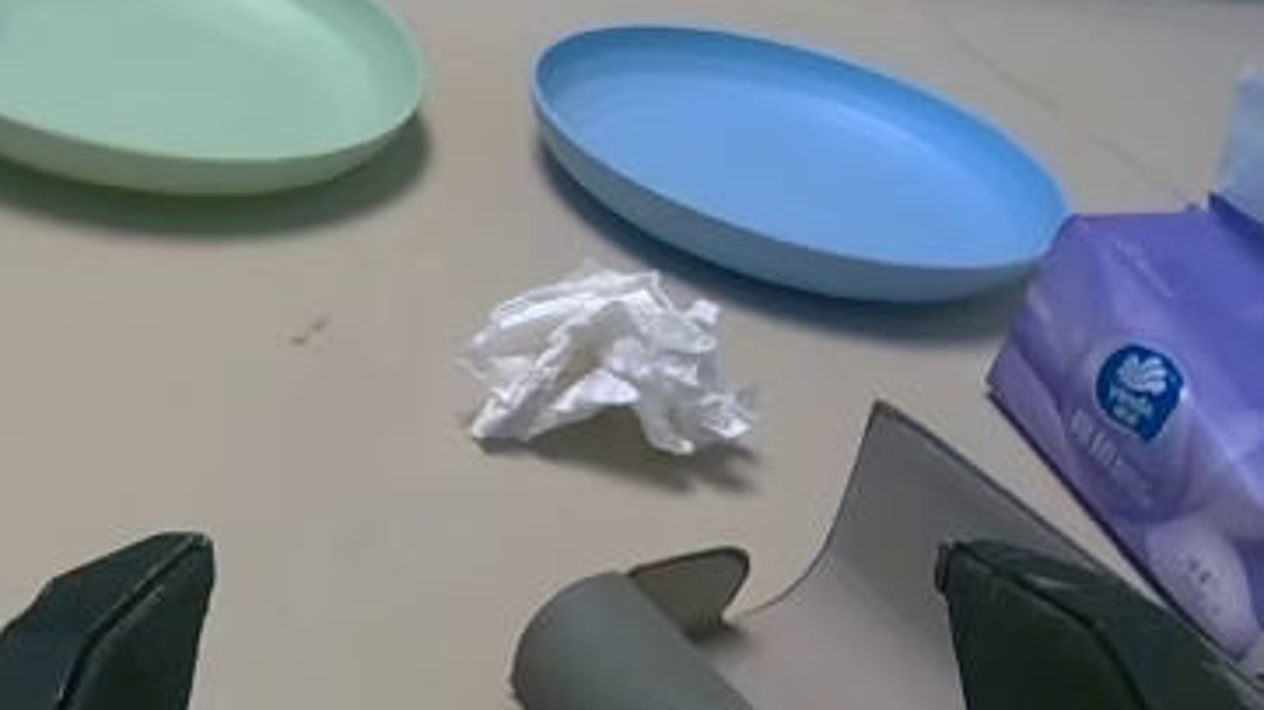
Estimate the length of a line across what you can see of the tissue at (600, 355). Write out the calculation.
Real span: about 5.8 cm
Opposite edges: (468, 346), (716, 364)
Span in pixels = sqrt((716 - 468)^2 + (364 - 346)^2) = 249 px
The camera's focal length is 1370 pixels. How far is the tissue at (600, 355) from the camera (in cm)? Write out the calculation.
Depth = focal length * real span / span in pixels = 1370 * 5.8 / 249 = 31.9 cm
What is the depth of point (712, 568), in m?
0.269
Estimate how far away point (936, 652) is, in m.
0.277
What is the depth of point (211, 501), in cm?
29.0
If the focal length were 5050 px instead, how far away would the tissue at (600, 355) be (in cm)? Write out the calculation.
Depth = focal length * real span / span in pixels = 5050 * 5.8 / 249 = 117.6 cm
